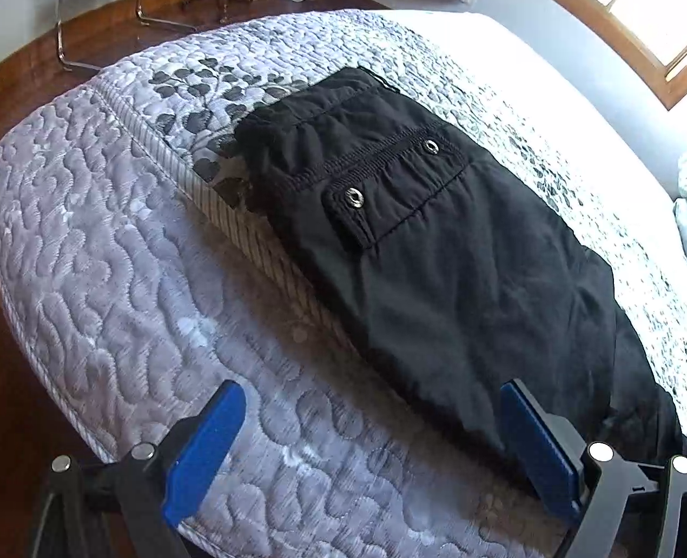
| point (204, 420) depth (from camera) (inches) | 3.3 |
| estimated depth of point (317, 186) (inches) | 8.0 |
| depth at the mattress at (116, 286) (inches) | 7.0 |
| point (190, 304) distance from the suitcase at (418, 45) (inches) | not found |
